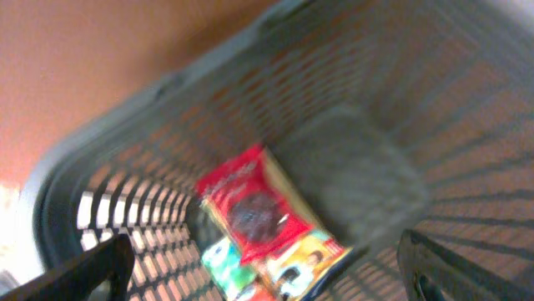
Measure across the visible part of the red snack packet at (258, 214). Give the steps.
Actual size ≈ 14.5 cm
Opposite edges: (227, 162), (279, 248)
Apparent size = √((279 - 227)² + (248 - 162)²) = 100 px
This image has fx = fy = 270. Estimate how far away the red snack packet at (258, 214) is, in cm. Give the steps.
Distance = focal length × actual size / apparent size = 270 × 14.5 / 100 = 39.1 cm
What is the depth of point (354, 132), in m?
0.445
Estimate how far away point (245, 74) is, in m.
0.270
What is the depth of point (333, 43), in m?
0.306
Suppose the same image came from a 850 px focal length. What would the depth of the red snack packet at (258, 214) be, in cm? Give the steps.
Distance = focal length × actual size / apparent size = 850 × 14.5 / 100 = 123.2 cm
